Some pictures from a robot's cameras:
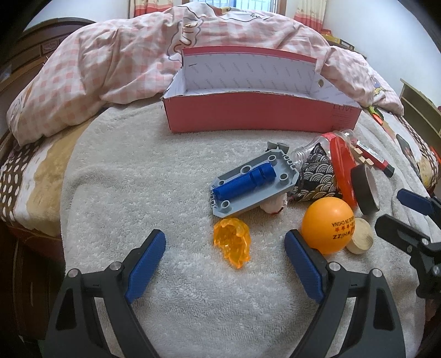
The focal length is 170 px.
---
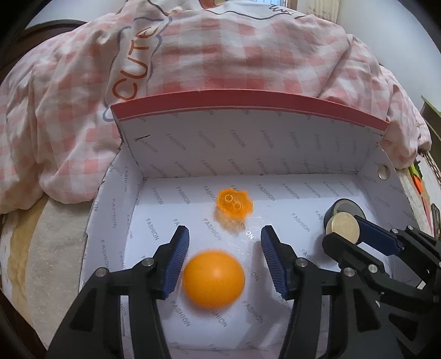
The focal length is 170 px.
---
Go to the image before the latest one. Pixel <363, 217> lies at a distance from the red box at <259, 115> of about 16 centimetres.
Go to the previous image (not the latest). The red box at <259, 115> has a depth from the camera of 18 centimetres.
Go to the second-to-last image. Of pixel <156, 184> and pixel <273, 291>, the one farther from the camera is pixel <156, 184>.
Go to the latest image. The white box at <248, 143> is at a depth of 14 centimetres.
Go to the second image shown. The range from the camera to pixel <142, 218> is 14 centimetres.
